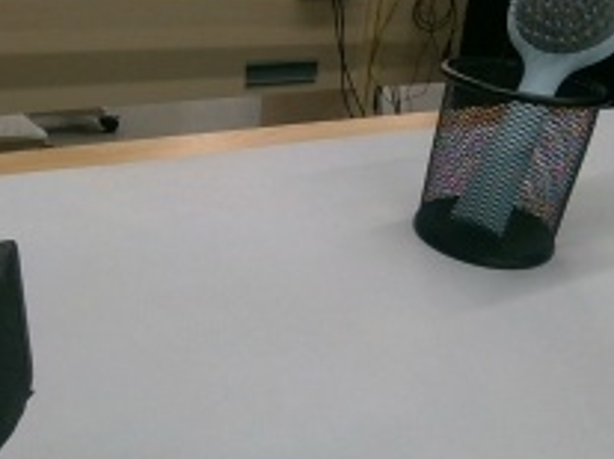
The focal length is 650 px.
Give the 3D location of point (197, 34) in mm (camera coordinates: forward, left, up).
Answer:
(1484, 258, 457)

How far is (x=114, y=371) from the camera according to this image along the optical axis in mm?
255

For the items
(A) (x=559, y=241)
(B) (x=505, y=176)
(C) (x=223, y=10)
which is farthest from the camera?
(C) (x=223, y=10)

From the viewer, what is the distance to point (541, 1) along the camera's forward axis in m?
0.374

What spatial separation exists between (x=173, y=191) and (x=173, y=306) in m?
0.130

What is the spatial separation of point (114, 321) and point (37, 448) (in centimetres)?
7.6

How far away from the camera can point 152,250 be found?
0.343 metres

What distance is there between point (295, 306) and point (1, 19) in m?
1.217

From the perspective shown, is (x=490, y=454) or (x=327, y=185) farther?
(x=327, y=185)

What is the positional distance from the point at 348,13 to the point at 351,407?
1.520 m

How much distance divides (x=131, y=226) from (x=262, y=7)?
127.6 centimetres

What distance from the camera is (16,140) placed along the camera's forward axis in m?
1.786

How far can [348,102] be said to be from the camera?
1769mm

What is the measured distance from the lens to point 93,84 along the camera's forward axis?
1.424m

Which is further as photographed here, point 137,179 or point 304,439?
point 137,179

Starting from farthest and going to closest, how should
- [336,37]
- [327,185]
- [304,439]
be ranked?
[336,37]
[327,185]
[304,439]

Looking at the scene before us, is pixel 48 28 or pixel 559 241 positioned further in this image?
pixel 48 28

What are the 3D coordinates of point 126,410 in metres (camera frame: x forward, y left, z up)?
(0.236, 0.068, -0.067)

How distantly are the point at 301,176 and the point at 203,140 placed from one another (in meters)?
0.134

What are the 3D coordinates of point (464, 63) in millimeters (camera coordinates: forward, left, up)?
(378, -90, 96)

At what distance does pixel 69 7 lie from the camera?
1.309m

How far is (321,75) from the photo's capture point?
5.585 feet

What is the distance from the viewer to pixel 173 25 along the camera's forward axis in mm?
1443
